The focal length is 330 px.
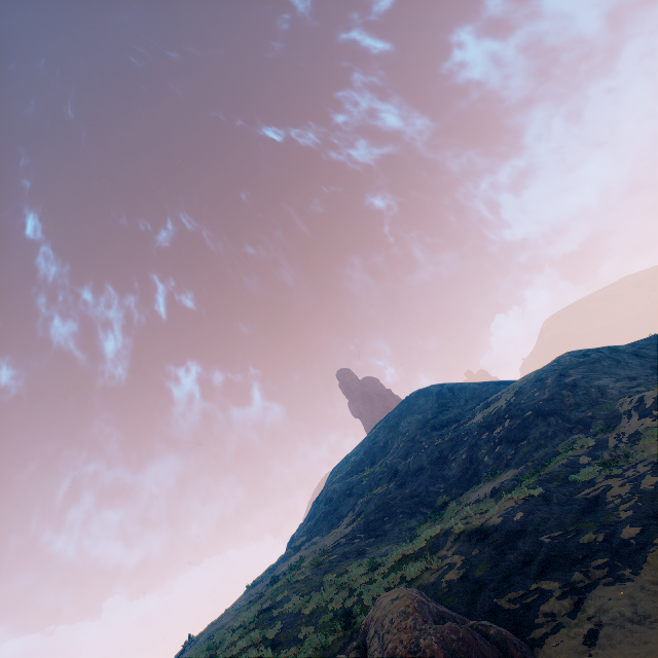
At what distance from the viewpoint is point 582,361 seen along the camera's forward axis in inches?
1112

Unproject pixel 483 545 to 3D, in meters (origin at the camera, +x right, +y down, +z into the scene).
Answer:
(5.72, 8.01, 12.17)

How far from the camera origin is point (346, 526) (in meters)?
26.7

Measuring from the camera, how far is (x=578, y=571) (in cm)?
934

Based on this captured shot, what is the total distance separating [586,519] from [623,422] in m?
9.56

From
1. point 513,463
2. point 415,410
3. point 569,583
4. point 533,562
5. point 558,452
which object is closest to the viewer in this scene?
point 569,583

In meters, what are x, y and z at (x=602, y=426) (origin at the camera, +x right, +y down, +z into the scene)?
(15.49, 5.49, 18.59)

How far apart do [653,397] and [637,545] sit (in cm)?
1205

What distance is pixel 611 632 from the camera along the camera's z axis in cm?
709

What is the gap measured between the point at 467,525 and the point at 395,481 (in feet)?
52.5

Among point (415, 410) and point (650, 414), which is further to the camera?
point (415, 410)

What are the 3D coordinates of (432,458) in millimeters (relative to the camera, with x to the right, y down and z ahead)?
(9113, 11380, 29016)

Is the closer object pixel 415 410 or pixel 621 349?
pixel 621 349

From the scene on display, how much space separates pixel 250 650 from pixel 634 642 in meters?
13.1

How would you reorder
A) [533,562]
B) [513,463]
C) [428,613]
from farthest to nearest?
[513,463]
[533,562]
[428,613]

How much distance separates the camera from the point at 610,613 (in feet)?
25.0

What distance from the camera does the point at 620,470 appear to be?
43.1ft

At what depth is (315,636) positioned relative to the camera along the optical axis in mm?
12227

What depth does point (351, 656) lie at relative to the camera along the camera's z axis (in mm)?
8602

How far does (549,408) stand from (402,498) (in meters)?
12.8

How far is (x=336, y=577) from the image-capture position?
56.0ft

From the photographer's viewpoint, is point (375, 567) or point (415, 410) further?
point (415, 410)

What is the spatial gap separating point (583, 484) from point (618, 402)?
9.06 m
